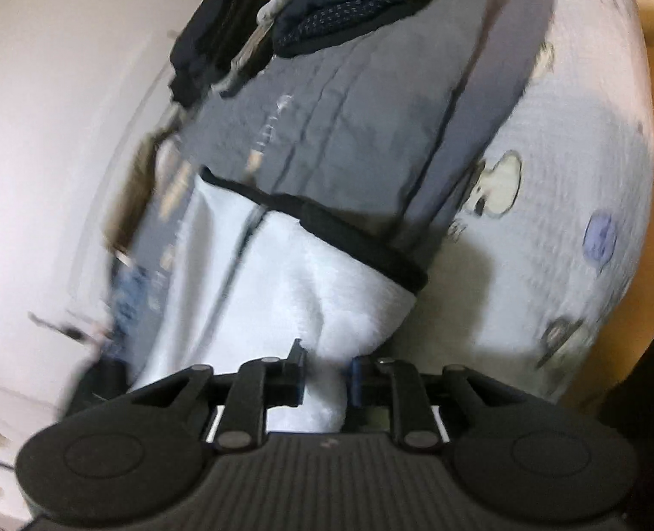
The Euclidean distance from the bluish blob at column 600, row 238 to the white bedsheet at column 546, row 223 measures 2.8 cm.
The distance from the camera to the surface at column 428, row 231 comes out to 17.9 cm.
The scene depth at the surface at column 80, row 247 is 156.8 cm.
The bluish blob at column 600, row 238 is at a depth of 9.5 cm.
